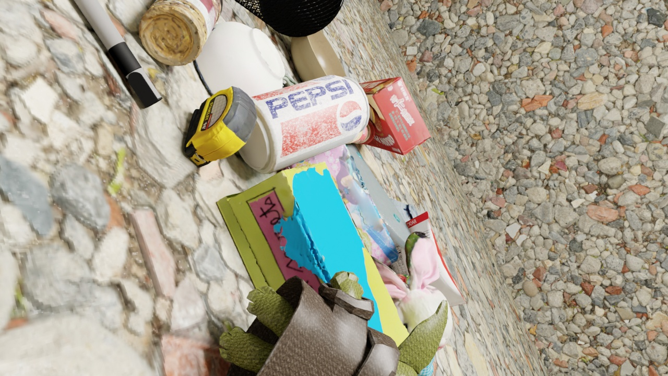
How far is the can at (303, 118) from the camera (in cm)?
51.0
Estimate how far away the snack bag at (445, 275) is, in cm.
75.5
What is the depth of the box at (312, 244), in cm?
46.3
